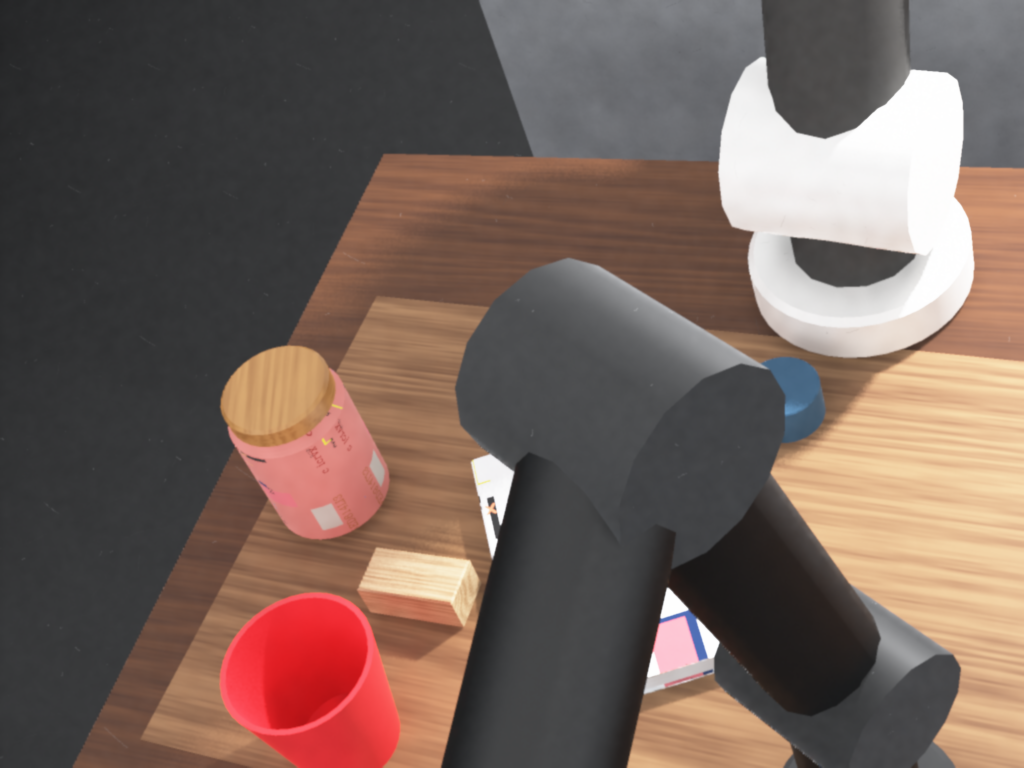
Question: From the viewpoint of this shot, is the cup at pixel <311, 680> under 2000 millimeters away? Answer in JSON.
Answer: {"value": true}

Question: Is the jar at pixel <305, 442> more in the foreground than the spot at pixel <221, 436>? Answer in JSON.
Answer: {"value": true}

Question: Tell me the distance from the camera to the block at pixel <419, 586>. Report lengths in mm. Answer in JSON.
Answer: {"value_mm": 940}

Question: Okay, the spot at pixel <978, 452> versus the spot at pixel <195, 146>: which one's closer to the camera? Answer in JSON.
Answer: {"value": "spot at pixel <978, 452>"}

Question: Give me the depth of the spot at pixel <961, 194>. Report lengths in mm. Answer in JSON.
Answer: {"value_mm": 1056}

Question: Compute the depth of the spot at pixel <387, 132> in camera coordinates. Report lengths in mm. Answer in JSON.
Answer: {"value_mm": 2538}

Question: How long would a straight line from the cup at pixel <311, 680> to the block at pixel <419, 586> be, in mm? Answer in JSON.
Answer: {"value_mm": 79}

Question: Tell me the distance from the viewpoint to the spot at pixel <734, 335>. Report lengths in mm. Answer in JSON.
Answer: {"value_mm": 1031}

